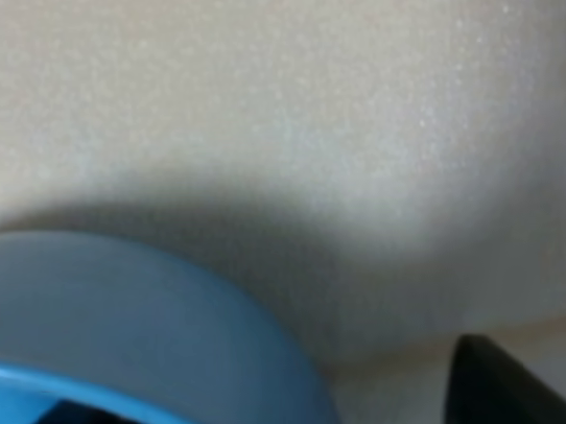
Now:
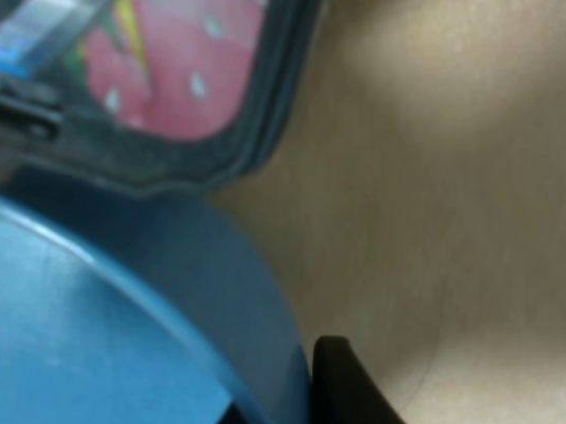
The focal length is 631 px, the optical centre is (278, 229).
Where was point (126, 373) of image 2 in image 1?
out of view
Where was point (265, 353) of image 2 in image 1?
on the gripper
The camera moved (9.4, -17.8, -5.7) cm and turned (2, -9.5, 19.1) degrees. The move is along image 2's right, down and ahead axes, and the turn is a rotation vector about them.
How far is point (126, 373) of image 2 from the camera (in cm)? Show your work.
Same point in image 1: out of view, so can't triangulate
Depth by eye ≈ 12.7 cm
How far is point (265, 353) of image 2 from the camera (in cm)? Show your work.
Same point in image 1: it moves with the camera, so can't triangulate
Depth by eye ≈ 9.1 cm
